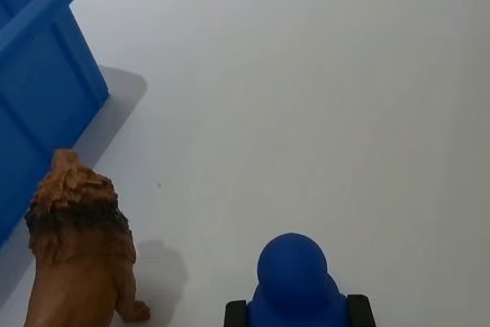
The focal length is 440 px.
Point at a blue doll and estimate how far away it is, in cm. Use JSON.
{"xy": [290, 268], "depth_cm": 15.0}
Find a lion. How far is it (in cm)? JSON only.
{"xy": [71, 303], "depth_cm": 14.2}
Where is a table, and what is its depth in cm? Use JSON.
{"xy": [468, 102], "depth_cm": 24.6}
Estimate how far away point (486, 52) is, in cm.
26.9
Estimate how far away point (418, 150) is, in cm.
23.0
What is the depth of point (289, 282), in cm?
15.0
